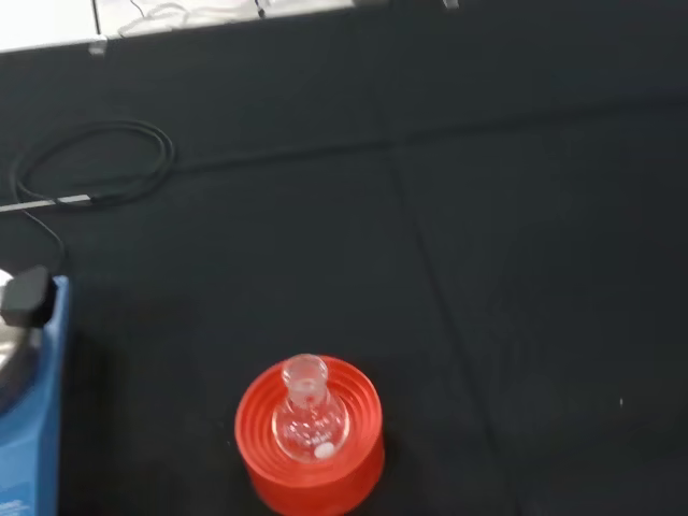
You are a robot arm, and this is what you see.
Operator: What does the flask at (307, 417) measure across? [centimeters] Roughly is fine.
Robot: Approximately 4 centimeters
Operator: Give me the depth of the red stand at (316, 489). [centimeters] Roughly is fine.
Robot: Approximately 39 centimeters
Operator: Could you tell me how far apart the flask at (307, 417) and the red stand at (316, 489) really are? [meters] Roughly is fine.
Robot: Approximately 0.04 meters
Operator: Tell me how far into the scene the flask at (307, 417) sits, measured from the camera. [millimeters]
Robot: Approximately 406 millimeters
